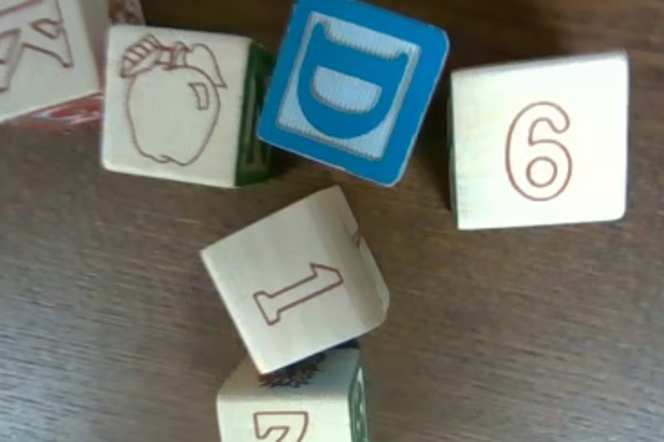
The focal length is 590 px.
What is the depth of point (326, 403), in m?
0.13
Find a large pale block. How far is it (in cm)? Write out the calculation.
Pixel: (292, 267)
Opposite edges: (268, 217), (331, 346)
Size in pixels = √((331 − 268)² + (346 − 217)²) = 144 px
True size ≈ 3.0 cm
Depth = focal length × true size ÷ size in pixels = 590 × 3.0 ÷ 144 = 12.3 cm
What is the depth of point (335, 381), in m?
0.13
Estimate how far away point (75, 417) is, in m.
0.18
